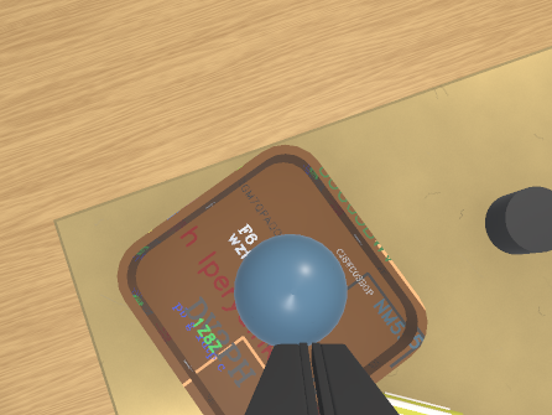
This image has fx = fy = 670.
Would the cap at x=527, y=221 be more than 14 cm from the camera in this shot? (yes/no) yes
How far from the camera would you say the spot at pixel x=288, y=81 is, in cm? roughly 115 cm
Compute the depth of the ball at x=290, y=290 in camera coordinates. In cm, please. roughly 32 cm
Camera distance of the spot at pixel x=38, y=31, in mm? roughly 1143 mm
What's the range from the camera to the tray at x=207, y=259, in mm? roughly 376 mm
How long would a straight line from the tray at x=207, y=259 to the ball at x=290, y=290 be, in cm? roughly 7 cm
